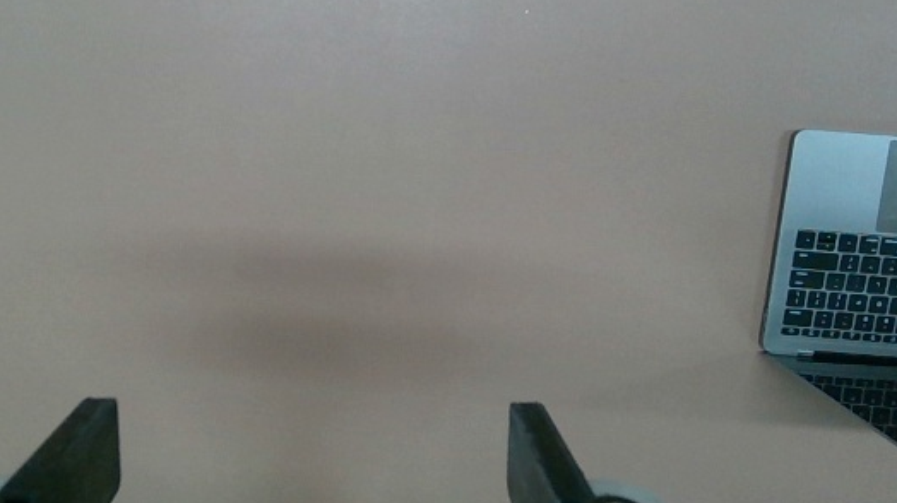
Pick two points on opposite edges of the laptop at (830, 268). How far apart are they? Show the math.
Actual size: about 22.9 cm
Edge pixels: (830, 132), (830, 396)
Apparent size = 396 - 132 = 264 px
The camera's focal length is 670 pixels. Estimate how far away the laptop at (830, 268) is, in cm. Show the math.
Depth = focal length * actual size / apparent size = 670 * 22.9 / 264 = 58.1 cm
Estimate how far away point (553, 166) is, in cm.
60.5
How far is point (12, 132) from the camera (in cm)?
61.3
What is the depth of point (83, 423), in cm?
13.4
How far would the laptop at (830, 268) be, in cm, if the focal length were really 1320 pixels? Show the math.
Depth = focal length * actual size / apparent size = 1320 * 22.9 / 264 = 114.5 cm
